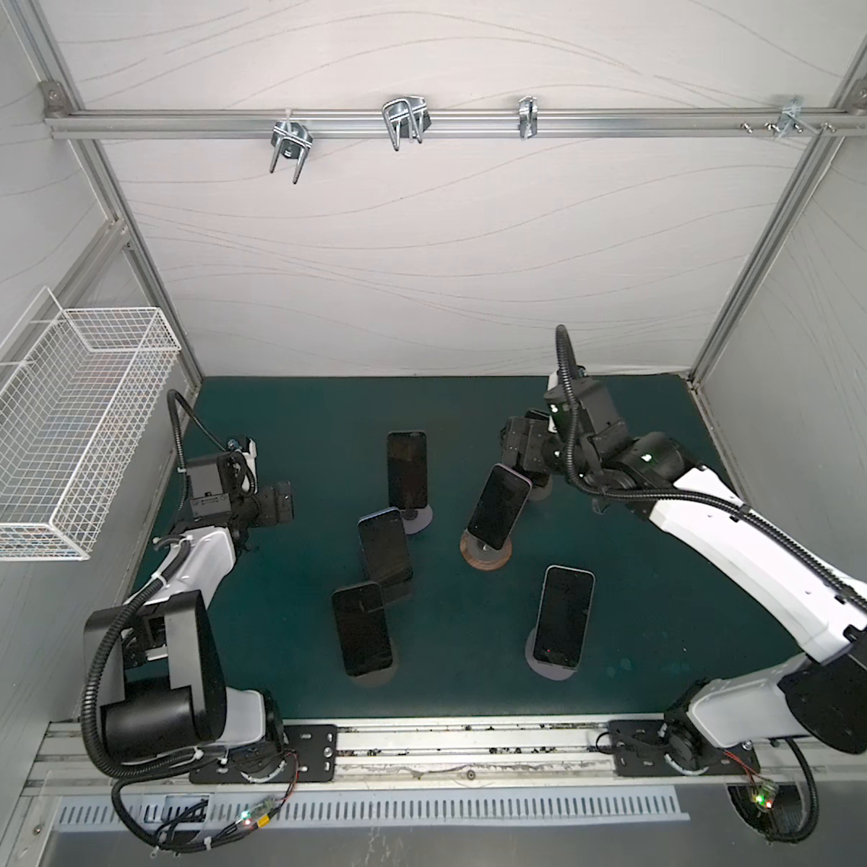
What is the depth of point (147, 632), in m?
0.472
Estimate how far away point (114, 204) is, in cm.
91.9
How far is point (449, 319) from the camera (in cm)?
116.6
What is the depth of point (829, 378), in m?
0.880
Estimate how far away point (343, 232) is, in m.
0.987
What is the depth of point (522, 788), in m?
0.730
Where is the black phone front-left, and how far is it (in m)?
(359, 613), 0.750 m
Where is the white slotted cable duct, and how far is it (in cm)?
(185, 818), 72.3 cm
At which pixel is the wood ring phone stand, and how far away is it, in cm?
(480, 555), 95.0 cm
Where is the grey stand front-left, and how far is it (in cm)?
(373, 680), 80.7 cm
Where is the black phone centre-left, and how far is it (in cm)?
(384, 541), 82.2 cm
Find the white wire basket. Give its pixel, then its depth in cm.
(39, 451), 70.4 cm
